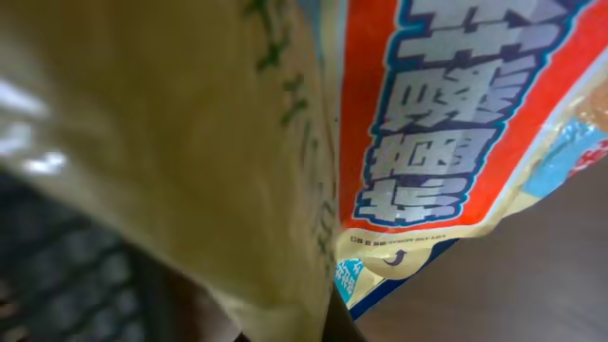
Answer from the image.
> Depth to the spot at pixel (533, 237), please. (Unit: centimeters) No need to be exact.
About 17 cm.
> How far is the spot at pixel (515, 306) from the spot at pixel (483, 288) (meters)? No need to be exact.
About 0.02 m.
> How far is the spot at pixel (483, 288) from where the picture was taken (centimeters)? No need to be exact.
About 19 cm.
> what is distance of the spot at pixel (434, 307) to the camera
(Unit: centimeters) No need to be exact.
About 21 cm.
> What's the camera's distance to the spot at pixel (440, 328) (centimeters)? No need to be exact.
About 21 cm.
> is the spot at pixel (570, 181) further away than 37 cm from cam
No.
